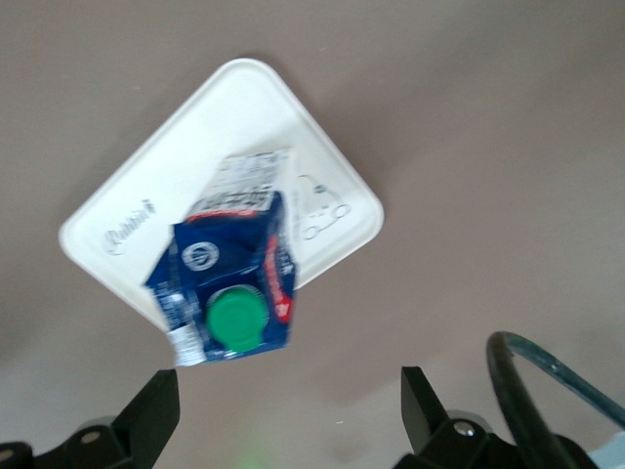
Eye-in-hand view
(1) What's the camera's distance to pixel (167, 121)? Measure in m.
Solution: ~0.354 metres
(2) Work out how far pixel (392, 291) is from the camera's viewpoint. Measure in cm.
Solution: ~44.1 centimetres
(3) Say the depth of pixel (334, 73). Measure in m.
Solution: ~0.333 metres
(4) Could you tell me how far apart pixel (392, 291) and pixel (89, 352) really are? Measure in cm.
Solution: ~40.4 centimetres
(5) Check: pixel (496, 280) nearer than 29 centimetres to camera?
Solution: no
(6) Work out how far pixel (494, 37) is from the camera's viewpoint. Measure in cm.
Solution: ~31.6 centimetres
